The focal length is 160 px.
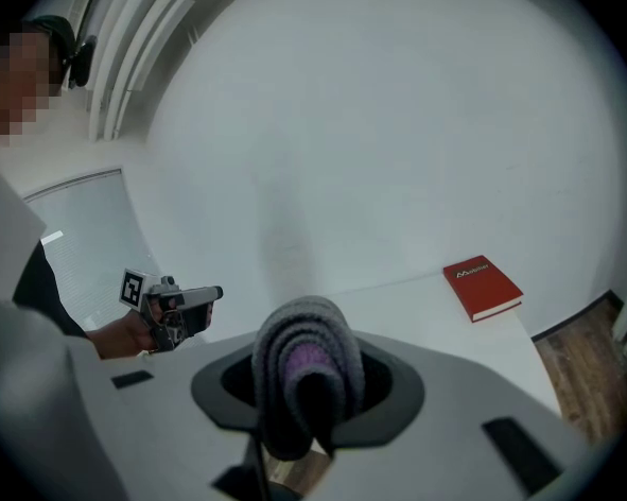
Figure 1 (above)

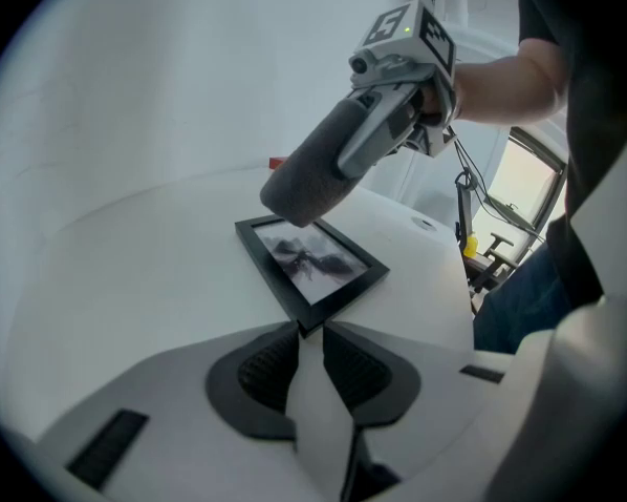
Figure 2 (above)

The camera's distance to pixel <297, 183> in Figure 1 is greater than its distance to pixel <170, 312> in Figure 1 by 40.3cm.
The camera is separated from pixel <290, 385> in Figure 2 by 8.2cm.
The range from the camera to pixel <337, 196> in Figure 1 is 58.0cm.
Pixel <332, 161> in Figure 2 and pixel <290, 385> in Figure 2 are 16.4cm apart.
